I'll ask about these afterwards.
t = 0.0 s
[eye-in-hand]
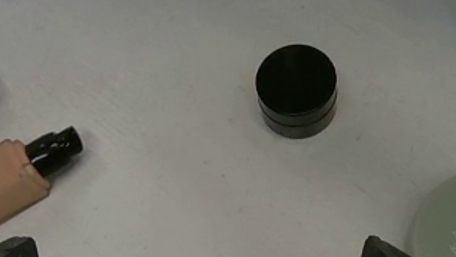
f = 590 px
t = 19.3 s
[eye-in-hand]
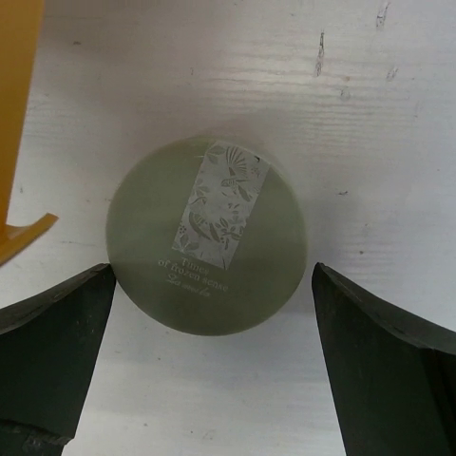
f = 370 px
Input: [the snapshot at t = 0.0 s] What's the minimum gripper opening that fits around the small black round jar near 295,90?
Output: The small black round jar near 295,90: about 4.4 centimetres.
